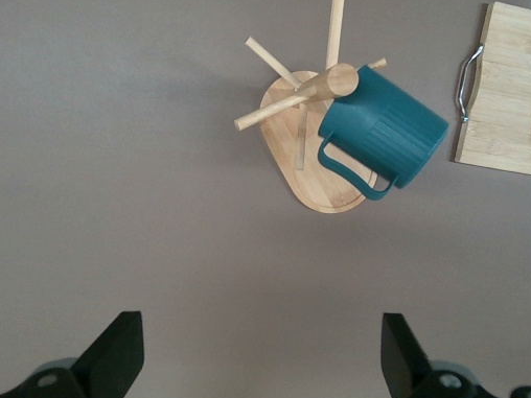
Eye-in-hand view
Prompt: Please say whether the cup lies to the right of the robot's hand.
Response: Yes.

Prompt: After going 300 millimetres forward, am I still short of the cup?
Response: No.

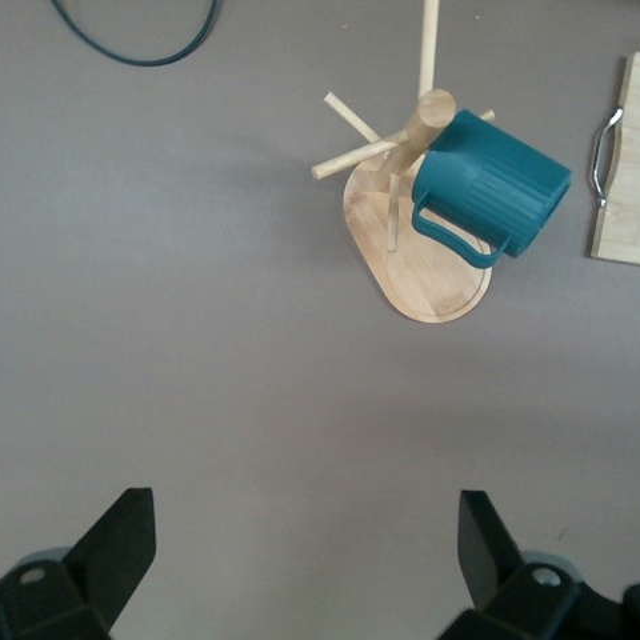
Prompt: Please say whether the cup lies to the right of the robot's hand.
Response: Yes.

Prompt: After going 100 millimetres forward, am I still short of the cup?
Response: Yes.

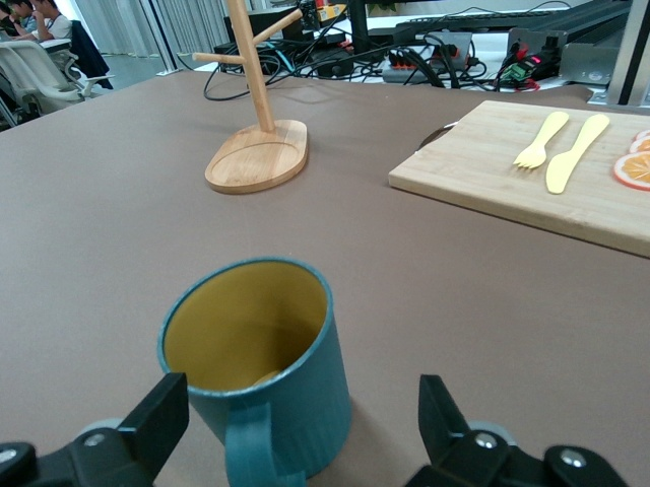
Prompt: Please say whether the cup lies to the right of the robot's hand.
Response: No.

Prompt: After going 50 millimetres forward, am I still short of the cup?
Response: Yes.

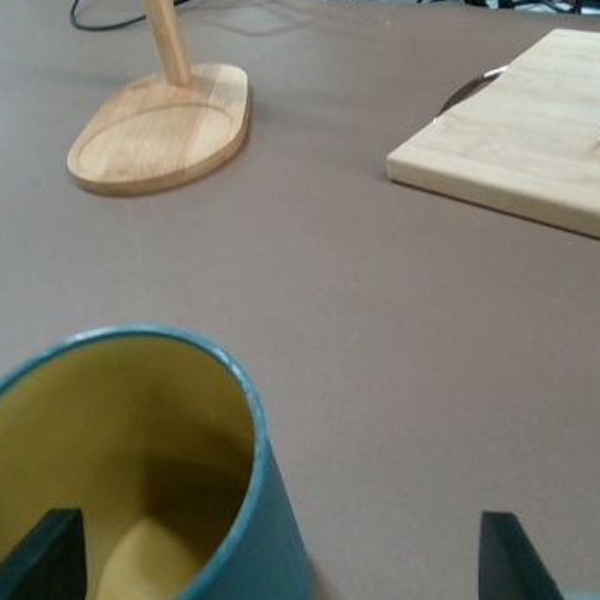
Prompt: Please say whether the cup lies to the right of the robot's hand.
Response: No.

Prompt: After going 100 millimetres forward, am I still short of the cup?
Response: No.

